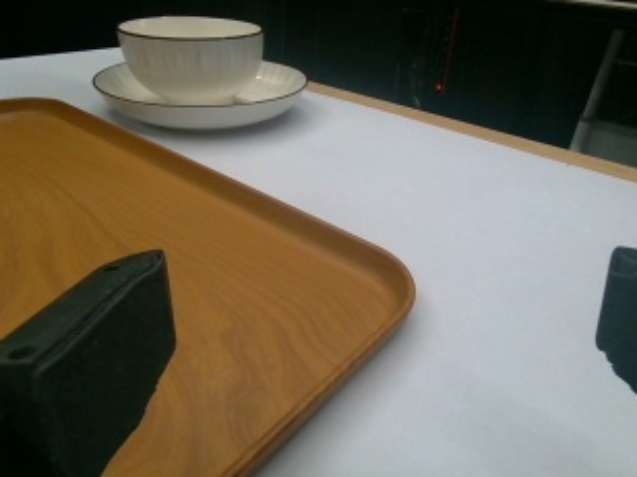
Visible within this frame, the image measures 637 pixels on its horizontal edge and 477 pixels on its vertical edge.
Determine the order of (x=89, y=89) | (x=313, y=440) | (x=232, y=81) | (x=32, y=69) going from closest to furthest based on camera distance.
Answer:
(x=313, y=440), (x=232, y=81), (x=89, y=89), (x=32, y=69)

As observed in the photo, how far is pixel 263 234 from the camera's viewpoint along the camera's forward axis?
0.239 metres

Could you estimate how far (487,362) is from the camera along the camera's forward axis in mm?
172

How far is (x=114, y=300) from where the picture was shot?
69 mm

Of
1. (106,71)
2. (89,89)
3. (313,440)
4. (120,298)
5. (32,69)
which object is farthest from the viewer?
(32,69)

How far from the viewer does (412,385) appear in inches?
6.38

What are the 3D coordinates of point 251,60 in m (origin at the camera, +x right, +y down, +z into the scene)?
(-0.053, -0.143, 0.362)

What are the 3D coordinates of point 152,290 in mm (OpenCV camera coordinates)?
(-28, 9, 78)

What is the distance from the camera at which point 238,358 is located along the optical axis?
0.167 m

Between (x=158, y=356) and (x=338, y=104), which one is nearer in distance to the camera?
(x=158, y=356)

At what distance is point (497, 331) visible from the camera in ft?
0.614

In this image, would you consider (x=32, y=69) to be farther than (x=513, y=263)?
Yes

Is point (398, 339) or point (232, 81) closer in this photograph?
point (398, 339)

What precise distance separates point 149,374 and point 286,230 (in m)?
0.163

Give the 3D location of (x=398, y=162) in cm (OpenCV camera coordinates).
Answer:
(6.1, -5.8, 33.7)

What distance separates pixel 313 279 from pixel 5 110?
0.317 metres

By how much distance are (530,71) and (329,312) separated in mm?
1445

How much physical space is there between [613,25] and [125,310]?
4.021 feet

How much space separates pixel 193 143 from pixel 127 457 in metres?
0.253

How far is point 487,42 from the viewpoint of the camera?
1348 mm

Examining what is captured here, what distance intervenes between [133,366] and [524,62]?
5.022ft

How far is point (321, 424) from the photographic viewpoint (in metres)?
0.147

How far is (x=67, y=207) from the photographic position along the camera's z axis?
0.828 ft
